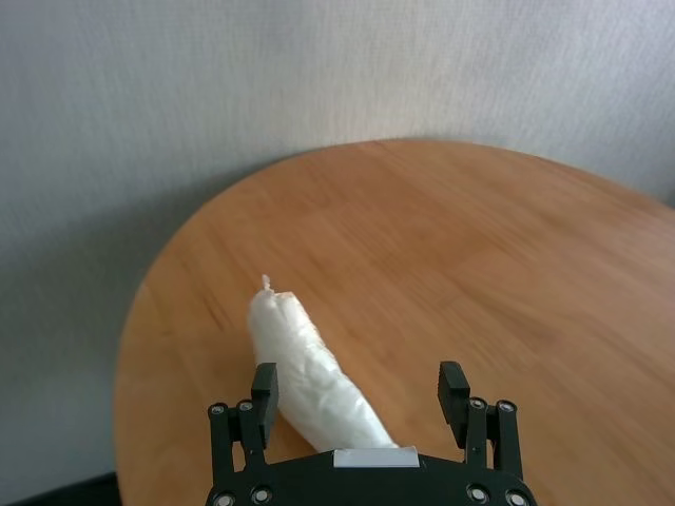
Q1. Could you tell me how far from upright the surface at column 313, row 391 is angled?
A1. 72 deg

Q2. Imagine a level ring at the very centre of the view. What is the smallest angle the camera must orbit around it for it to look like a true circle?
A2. 48 deg

